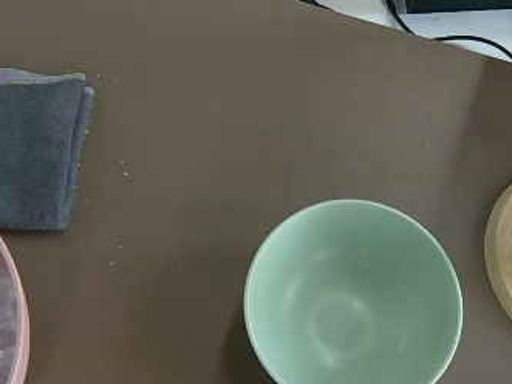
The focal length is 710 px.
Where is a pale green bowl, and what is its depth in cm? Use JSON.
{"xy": [354, 298], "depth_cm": 48.3}
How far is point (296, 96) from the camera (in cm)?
55.9
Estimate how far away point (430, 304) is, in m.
0.458
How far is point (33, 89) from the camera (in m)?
0.537
